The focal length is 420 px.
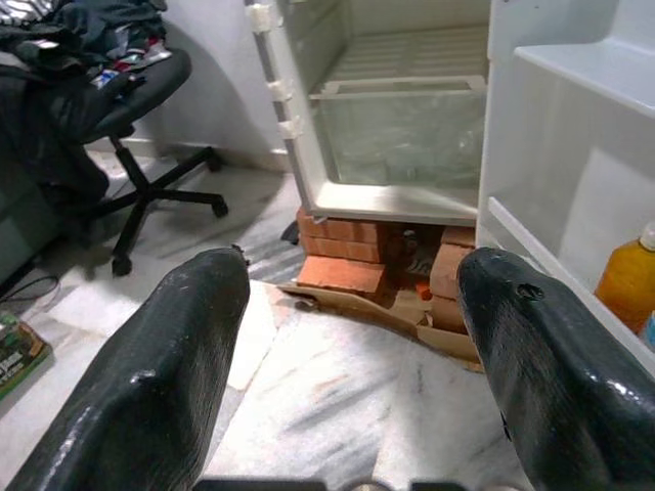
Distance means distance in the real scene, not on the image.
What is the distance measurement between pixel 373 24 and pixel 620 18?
65.1cm

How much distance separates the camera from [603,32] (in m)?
0.413

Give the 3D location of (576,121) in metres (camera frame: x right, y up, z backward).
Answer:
(0.295, 0.145, -0.492)

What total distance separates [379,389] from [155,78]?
0.977 meters

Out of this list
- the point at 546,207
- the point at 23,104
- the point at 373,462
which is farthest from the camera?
the point at 23,104

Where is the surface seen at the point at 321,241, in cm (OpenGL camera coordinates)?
(-2.2, 0.1, -103.8)

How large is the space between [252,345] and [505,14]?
0.833 m

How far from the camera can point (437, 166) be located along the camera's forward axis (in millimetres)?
879

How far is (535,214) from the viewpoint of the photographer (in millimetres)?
615

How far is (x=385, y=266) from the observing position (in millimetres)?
1014

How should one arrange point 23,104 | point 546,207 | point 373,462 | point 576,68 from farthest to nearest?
point 23,104 → point 373,462 → point 546,207 → point 576,68

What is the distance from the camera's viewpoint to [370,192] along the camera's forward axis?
3.074 feet

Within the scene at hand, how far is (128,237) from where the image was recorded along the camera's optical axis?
1.293 meters

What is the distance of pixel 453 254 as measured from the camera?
2.750ft

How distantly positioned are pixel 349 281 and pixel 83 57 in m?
0.863

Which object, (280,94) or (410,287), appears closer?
(280,94)

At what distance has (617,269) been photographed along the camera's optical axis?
1.427 ft

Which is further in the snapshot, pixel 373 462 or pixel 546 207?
pixel 373 462

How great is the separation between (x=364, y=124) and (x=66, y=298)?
3.430ft

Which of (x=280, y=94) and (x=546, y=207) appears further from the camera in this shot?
(x=280, y=94)

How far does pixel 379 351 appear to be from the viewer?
3.028ft

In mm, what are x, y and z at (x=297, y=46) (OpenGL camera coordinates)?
(-64, 374, -787)

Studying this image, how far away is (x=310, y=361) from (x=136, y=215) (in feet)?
2.665
